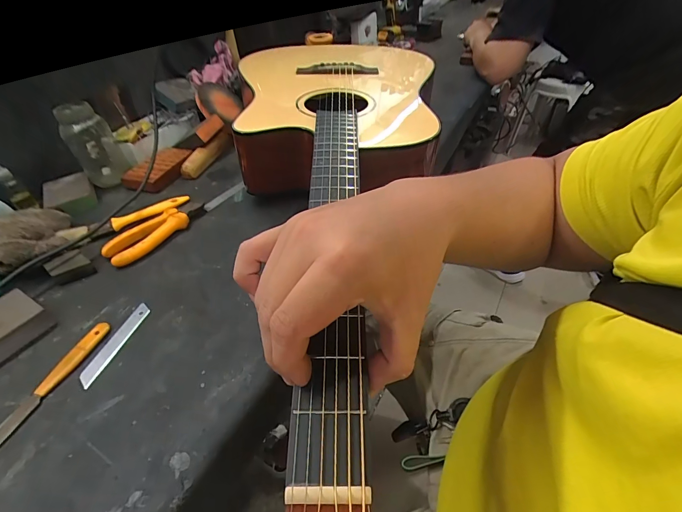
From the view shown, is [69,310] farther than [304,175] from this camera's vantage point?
No

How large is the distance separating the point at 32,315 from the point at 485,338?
576 mm

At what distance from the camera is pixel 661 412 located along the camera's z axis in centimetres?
16.1

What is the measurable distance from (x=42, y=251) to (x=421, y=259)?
0.510m

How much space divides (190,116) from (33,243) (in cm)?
42.1

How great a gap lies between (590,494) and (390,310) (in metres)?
0.154

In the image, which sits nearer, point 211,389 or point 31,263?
point 211,389

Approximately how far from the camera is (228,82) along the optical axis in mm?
846

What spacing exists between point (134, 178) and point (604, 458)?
0.708 metres

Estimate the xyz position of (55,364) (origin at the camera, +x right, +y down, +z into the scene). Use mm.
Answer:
(-300, 114, 362)

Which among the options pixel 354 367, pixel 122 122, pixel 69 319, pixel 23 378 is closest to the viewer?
pixel 354 367

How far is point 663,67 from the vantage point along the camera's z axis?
0.708 metres

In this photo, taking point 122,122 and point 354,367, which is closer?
point 354,367

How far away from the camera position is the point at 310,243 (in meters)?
0.183

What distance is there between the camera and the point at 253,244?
0.223 metres

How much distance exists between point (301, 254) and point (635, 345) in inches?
7.64

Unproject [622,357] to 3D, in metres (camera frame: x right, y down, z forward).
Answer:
(0.160, 0.058, 0.196)

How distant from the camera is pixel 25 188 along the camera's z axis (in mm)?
583

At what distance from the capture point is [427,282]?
214 mm

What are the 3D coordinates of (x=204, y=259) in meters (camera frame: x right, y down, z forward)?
(-0.187, 0.005, 0.470)

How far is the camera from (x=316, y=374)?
21.5 centimetres

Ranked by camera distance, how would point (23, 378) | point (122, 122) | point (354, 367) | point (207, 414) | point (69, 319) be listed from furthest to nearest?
point (122, 122), point (69, 319), point (23, 378), point (207, 414), point (354, 367)

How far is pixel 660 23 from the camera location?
25.56 inches
